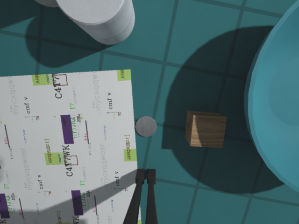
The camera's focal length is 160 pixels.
Measured from the camera, the block near x=205, y=129 is 13.7 cm away.
The camera is separated from the coin near x=145, y=126 by 16.0 cm.
The nearer to the camera, of the cylinder near x=101, y=18 and the spot at x=120, y=163, is the cylinder near x=101, y=18.
The additional distance from the camera to the spot at x=81, y=202, beyond the spot at x=15, y=11, is 2.9 cm.
As the crow flies, the block near x=205, y=129 to the coin near x=145, y=126 is 5.6 cm.
The spot at x=146, y=125 is at a depth of 16.0 cm.
